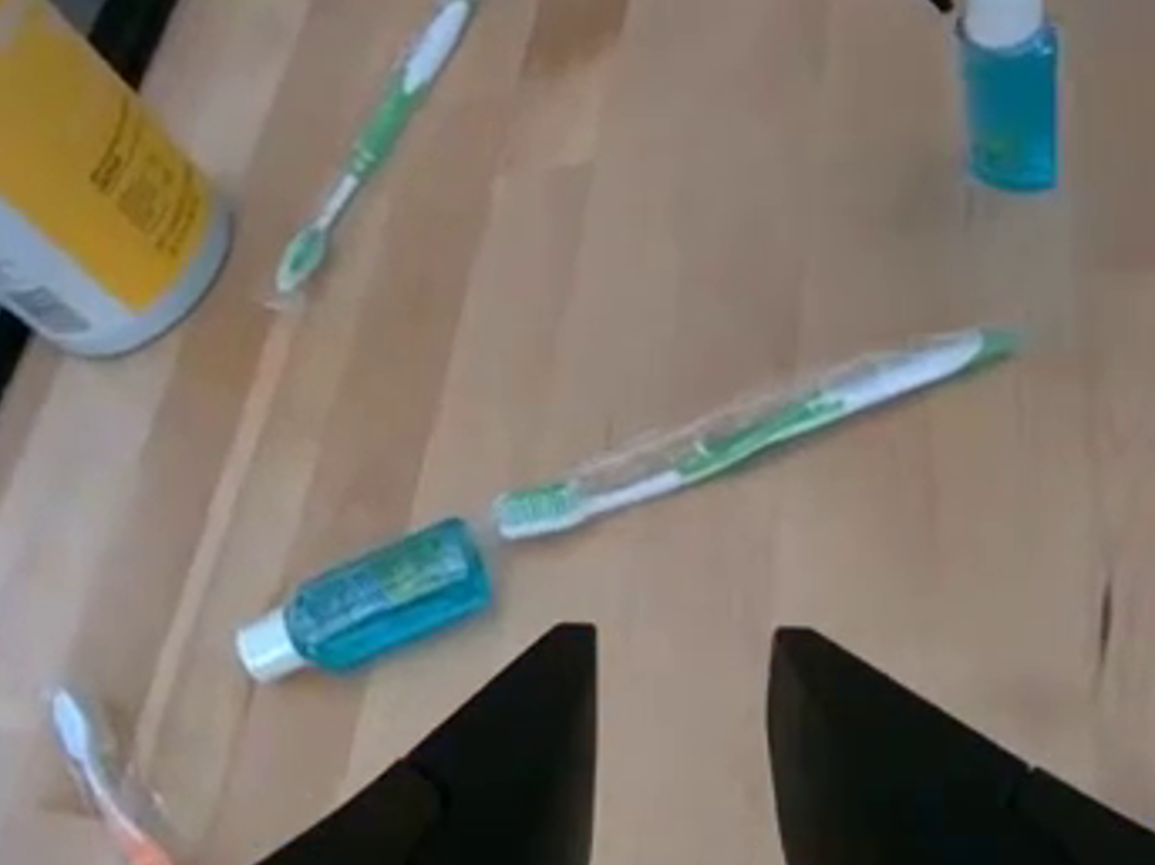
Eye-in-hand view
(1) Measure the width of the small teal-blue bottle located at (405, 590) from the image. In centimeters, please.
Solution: Roughly 3.3 centimeters.
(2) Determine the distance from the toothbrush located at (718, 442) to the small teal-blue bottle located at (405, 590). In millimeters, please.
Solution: That's roughly 120 millimeters.
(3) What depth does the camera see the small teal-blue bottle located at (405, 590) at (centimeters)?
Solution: About 37.6 centimeters.
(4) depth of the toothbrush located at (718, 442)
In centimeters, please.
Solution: It's roughly 37.9 centimeters from the lens.
